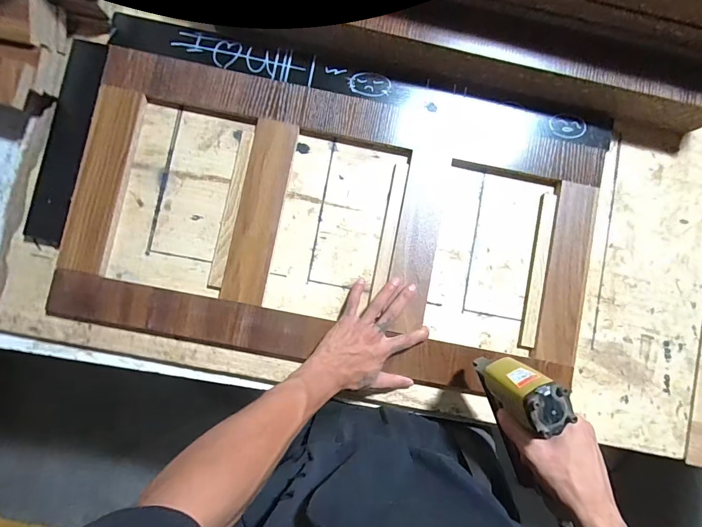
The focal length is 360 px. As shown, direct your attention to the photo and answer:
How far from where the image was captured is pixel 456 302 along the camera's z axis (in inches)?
21.58

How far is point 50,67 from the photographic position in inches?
20.37

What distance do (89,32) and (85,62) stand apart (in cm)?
5.7

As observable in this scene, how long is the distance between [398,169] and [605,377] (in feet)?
1.458

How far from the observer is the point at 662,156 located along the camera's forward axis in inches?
23.05

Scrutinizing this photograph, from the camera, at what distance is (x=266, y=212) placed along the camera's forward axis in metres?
0.527

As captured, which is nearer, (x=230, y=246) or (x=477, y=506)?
(x=477, y=506)

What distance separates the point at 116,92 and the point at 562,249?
0.702m

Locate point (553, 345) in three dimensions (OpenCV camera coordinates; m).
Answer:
(0.296, 0.119, 0.532)

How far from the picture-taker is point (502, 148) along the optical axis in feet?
1.840

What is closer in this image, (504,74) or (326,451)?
(326,451)

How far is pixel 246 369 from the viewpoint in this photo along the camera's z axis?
20.78 inches

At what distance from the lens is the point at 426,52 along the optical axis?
51.0 cm

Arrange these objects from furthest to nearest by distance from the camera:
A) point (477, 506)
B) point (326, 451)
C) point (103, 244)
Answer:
point (103, 244) → point (326, 451) → point (477, 506)

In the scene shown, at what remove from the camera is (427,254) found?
534mm

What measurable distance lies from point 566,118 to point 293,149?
16.69 inches

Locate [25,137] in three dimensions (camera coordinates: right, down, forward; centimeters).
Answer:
(-48.1, -18.6, 53.9)

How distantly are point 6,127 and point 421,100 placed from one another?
0.617m

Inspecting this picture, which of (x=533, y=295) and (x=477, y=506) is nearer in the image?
(x=477, y=506)

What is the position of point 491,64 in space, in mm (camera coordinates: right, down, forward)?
(198, -281, 513)

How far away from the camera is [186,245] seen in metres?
0.536

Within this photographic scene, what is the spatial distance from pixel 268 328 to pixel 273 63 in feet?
1.286

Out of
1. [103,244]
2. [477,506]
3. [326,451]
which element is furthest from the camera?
[103,244]
